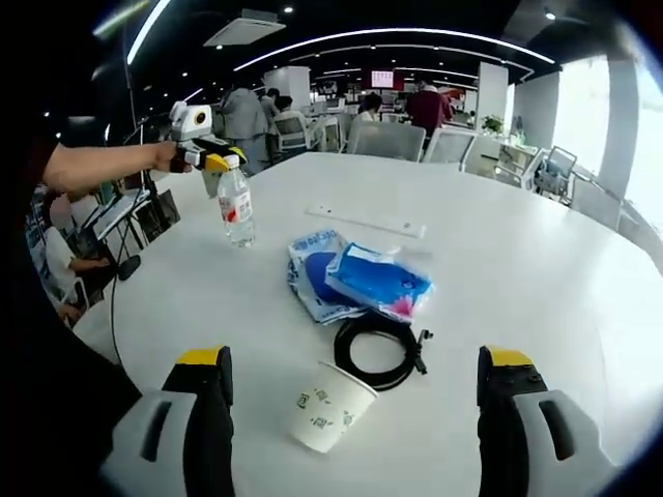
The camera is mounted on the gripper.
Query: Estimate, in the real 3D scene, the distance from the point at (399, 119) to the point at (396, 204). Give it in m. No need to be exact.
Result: 3.0
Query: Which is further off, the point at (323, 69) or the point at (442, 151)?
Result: point at (323, 69)
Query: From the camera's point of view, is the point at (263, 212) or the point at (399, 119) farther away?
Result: point at (399, 119)
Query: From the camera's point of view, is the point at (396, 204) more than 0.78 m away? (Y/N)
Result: N.
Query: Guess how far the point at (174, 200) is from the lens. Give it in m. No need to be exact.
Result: 1.6
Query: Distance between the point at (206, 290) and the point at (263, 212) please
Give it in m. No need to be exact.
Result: 0.3
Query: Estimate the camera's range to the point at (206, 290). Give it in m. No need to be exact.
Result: 0.4
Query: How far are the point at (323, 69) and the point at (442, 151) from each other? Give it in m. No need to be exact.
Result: 4.3
